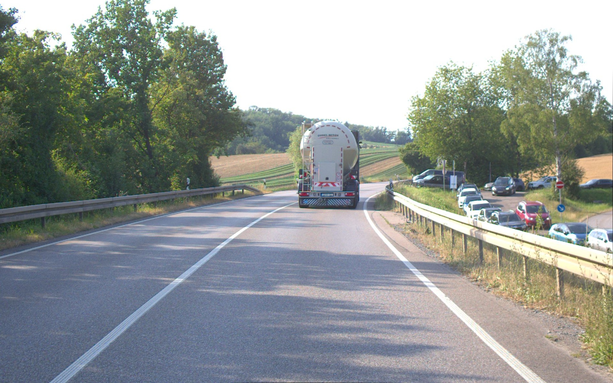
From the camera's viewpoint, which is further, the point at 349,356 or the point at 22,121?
the point at 22,121

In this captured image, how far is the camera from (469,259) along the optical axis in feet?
63.4

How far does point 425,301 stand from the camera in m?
13.9

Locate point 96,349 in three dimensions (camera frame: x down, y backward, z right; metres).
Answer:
(1.45, -9.84, -1.87)

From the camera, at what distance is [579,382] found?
28.0ft

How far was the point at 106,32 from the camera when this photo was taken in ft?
186

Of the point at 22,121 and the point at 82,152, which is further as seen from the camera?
the point at 82,152

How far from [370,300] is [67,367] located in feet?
19.0

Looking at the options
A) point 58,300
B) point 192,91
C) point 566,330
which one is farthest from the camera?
point 192,91

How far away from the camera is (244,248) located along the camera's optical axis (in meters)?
23.7

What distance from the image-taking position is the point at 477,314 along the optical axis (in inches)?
498

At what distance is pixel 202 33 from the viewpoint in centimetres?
6868

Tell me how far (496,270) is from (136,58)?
46.0 m

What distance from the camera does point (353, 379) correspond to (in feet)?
27.8

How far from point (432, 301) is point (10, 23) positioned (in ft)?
46.6

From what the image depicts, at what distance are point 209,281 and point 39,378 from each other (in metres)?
7.78

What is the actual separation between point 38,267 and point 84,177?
85.8 feet

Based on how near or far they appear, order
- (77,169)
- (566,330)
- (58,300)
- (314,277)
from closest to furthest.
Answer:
(566,330)
(58,300)
(314,277)
(77,169)

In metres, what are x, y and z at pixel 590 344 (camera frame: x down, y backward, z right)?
(1.46, -10.20, 2.67)

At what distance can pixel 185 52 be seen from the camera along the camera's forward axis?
68.6 m

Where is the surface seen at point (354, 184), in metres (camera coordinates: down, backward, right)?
(-0.12, -47.51, 2.16)

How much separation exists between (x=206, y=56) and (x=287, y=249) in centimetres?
4519

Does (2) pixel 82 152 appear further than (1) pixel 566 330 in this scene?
Yes
